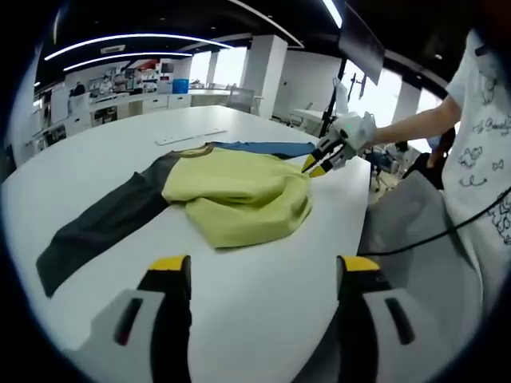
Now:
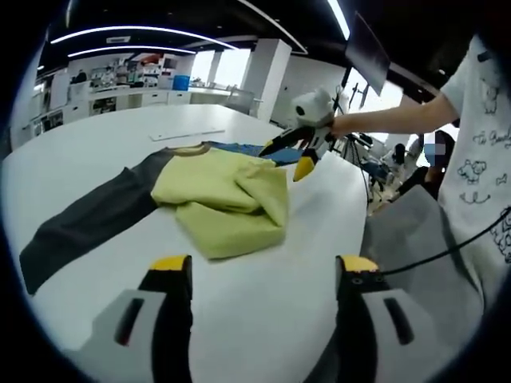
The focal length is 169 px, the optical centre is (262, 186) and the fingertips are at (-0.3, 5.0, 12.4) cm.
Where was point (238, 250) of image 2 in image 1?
[246, 241]
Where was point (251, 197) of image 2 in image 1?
[256, 190]
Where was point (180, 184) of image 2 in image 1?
[188, 183]
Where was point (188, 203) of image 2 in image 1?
[197, 199]
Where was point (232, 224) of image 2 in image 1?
[240, 216]
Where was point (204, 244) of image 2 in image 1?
[213, 236]
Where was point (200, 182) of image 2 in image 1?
[206, 180]
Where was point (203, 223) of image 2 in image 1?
[211, 217]
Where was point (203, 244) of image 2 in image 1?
[212, 237]
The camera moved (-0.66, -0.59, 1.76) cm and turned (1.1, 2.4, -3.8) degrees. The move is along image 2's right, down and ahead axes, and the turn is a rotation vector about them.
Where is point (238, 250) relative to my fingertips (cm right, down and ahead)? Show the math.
Same point in image 1: (246, 241)
Lens distortion: small
With the camera's turn undone = (246, 241) rotated by (-1.1, -2.4, 3.8) degrees = (235, 243)
Parallax in y = 243 − 250 = -7 px, too small to triangulate
Depth by eye ≈ 20.5 cm
Right of the camera ≈ -3.1 cm
Down from the camera ≈ 8.3 cm
Offset = (right, down, depth) − fingertips = (-3.1, 8.3, 20.5) − (-0.3, 5.0, 12.4) = (-2.8, 3.3, 8.1) cm
Would closing now pinch that exact spot? no
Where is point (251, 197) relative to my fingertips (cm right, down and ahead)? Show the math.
Same point in image 1: (256, 190)
Lens distortion: small
With the camera's turn undone = (256, 190) rotated by (-1.1, -2.4, 3.8) degrees = (249, 193)
Parallax in y = 193 − 197 = -4 px, too small to triangulate
Depth by eye ≈ 27.7 cm
Right of the camera = (x − centre x) × depth / focal length = (251 − 262) × 27.7 / 169 = -1.8 cm
Down from the camera = (y − centre y) × depth / focal length = (197 − 186) × 27.7 / 169 = 1.8 cm
Offset = (right, down, depth) − fingertips = (-1.8, 1.8, 27.7) − (-0.3, 5.0, 12.4) = (-1.5, -3.2, 15.3) cm
Would closing now pinch that exact spot? no
